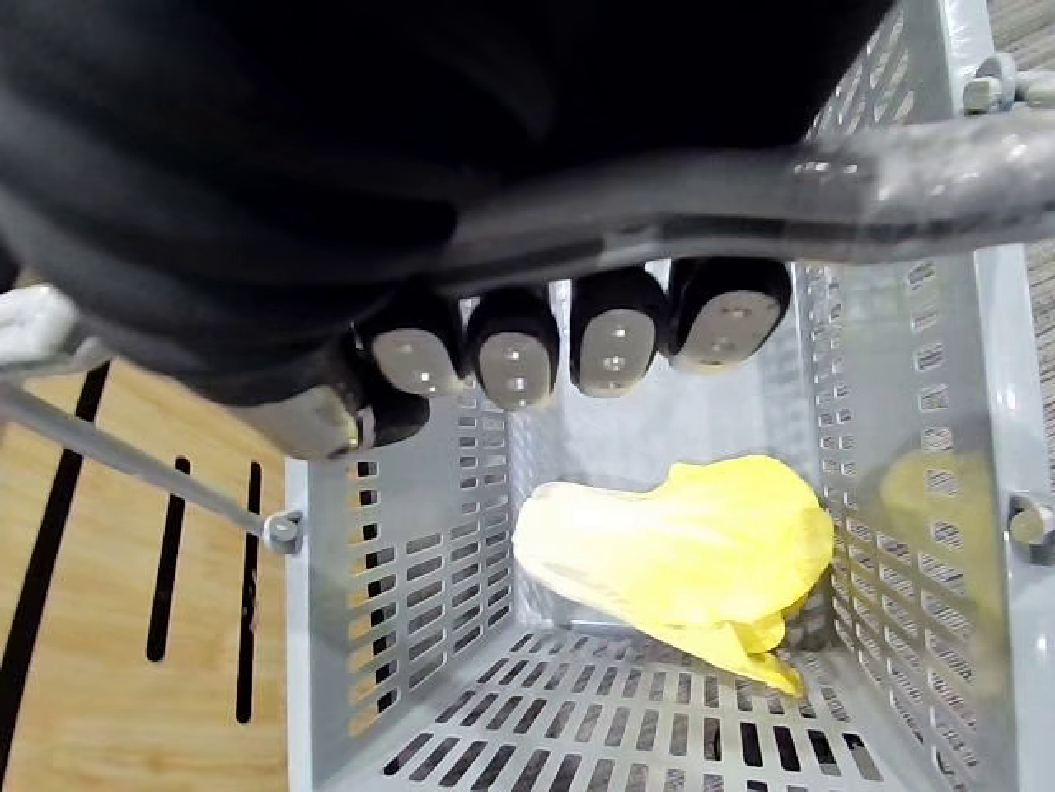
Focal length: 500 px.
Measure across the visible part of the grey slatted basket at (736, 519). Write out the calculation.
Real size ≈ 22.3 cm
Endpoints: (307, 519), (1006, 519)
Size in pixels = 1006 − 307 = 699 px
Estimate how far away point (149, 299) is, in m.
0.05
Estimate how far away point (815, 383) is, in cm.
30.2
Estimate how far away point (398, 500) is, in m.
0.27
